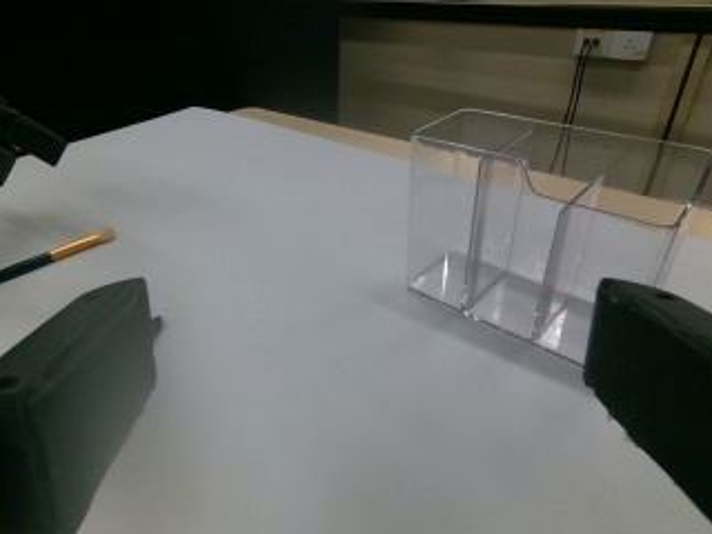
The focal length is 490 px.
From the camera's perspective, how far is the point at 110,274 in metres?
0.326

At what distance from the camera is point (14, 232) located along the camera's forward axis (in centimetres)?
38.0

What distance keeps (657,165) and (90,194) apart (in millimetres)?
446

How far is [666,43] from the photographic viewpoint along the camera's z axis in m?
1.221

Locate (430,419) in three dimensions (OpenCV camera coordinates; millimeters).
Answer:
(34, 70, 223)

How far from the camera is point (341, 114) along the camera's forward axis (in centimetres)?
189.4

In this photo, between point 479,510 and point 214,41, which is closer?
point 479,510

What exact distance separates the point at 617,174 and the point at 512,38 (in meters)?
1.349

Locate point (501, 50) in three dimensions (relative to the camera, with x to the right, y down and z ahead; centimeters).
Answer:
(42.5, -63.7, 144.0)

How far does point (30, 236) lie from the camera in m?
0.375

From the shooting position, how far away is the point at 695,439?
0.073 meters

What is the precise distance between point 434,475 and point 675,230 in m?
0.136

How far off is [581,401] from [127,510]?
20.3 cm

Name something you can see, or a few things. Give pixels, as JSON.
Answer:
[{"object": "clear three-compartment organizer", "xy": [555, 223]}]

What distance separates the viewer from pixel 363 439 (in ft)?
0.702

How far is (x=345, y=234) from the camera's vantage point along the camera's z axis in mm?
369

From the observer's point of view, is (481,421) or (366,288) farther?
(366,288)
